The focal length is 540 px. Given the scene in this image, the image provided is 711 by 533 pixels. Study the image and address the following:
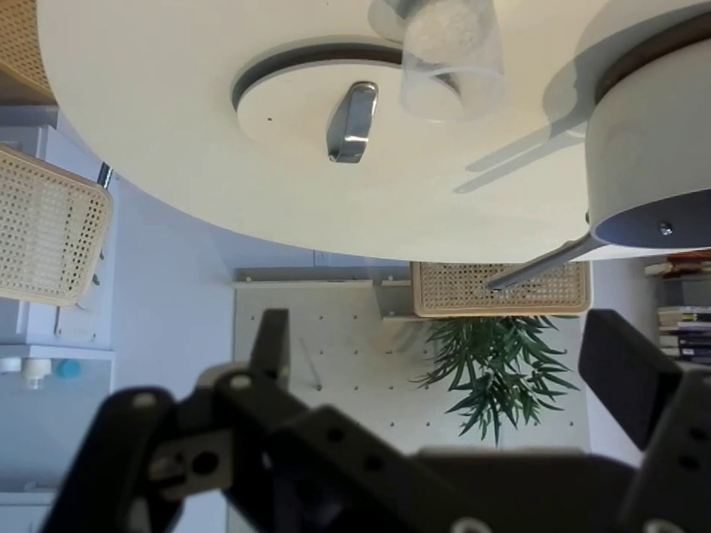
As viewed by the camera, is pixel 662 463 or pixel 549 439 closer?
pixel 662 463

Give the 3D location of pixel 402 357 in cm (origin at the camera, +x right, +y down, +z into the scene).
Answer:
(21.0, 40.9, 245.8)

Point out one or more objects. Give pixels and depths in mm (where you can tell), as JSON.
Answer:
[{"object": "white pot", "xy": [701, 133], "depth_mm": 354}, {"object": "colourless cup", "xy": [452, 65]}]

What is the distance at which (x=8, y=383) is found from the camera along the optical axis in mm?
2289

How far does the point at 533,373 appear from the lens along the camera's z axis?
6.883 feet

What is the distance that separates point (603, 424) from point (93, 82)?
2.545 m

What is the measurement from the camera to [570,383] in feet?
7.506

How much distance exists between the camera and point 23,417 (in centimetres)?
226.8

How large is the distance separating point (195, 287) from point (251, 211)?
1.805 meters

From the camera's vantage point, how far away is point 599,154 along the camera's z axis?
41.7 centimetres

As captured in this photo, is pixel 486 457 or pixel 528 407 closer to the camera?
pixel 486 457

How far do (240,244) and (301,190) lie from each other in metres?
1.888

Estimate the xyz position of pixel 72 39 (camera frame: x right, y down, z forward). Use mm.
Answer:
(-203, -162, 381)

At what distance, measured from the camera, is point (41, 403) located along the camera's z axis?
7.496ft

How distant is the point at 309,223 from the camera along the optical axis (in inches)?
34.00

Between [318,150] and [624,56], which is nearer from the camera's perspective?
[624,56]

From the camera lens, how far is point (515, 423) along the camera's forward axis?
6.849 feet

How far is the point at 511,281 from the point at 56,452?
2.308m
